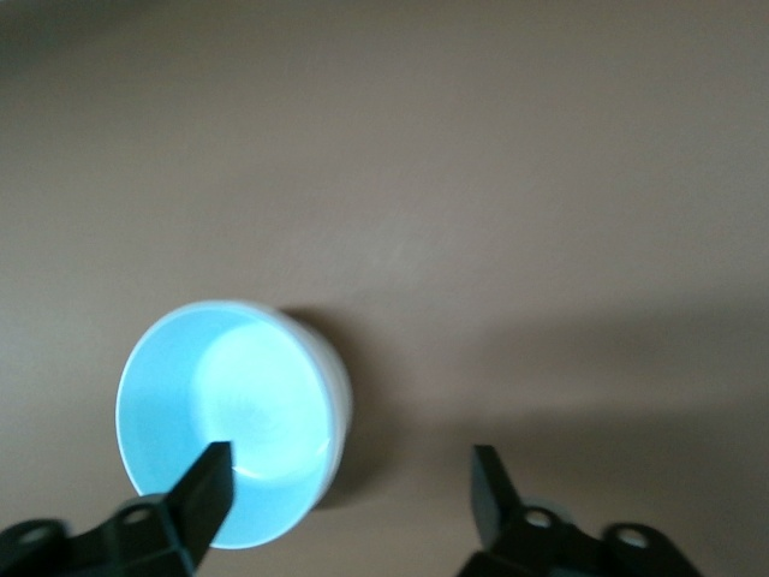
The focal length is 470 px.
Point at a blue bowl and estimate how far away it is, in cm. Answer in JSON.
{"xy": [233, 372], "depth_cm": 26.9}
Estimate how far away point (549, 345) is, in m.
0.239
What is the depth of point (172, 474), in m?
0.240
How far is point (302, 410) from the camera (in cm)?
26.1
